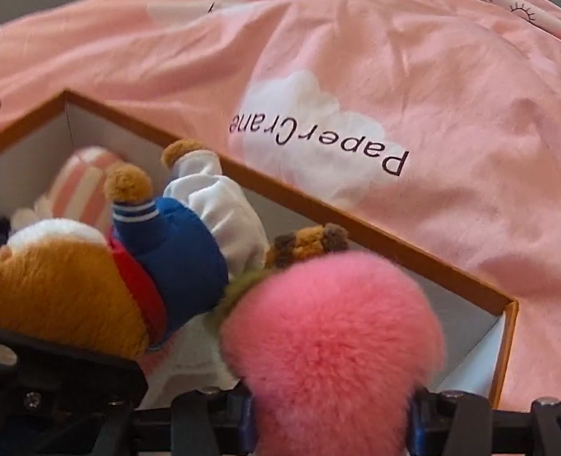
From the viewpoint of this photo, the surface at (100, 435) is 72 mm away.
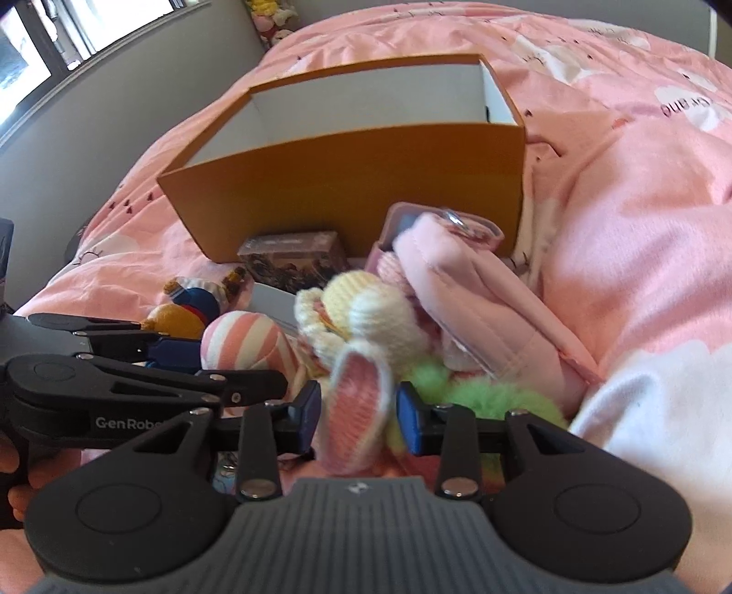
From the viewpoint of this photo, the surface at (488, 394) is 138 mm away.
